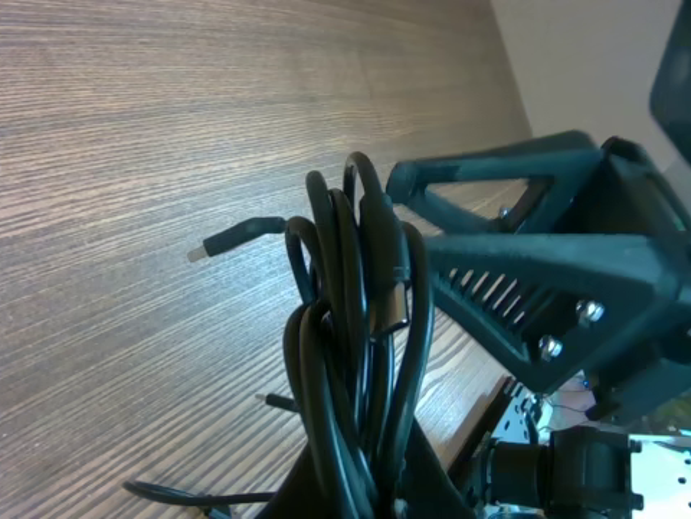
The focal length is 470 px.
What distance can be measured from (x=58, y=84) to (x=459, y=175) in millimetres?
247

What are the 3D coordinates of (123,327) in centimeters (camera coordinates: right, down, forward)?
(-13.1, 4.0, 28.1)

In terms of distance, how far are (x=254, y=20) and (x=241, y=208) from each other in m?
0.170

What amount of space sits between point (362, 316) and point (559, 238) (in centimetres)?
8.8

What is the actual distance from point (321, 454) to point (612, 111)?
89.6 cm

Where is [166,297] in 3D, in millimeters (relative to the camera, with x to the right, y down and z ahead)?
(-114, 24, 303)

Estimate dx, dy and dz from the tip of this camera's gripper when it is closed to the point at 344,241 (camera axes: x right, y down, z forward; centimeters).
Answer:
(-0.4, -3.7, -0.8)

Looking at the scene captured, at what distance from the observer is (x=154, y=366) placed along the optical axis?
0.290m

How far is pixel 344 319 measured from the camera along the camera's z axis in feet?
0.258

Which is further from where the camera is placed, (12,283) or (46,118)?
(46,118)

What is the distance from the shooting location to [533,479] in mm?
444

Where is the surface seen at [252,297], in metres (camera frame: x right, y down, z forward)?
(-0.068, 0.028, 0.351)

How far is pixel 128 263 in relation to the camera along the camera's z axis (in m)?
0.291

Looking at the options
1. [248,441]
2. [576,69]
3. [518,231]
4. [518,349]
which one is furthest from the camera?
[576,69]

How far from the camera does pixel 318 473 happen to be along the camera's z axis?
0.066 meters

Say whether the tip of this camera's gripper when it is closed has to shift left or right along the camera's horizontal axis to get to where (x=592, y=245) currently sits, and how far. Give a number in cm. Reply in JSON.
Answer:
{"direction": "right", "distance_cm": 7.0}

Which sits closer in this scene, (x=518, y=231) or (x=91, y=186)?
(x=518, y=231)

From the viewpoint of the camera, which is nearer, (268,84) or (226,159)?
(226,159)

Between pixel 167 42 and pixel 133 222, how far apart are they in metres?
0.138

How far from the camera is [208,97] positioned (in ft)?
1.158

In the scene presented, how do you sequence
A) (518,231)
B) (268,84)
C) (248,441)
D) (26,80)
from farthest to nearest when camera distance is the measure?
(268,84), (248,441), (26,80), (518,231)

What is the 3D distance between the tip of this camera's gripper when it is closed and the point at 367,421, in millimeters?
23

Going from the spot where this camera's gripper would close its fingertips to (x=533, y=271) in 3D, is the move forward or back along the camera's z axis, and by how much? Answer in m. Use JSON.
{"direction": "forward", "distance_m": 0.041}

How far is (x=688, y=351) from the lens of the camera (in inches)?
5.33

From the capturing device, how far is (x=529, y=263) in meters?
0.135

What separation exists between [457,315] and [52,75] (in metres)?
0.271

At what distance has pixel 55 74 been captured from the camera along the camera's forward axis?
280mm
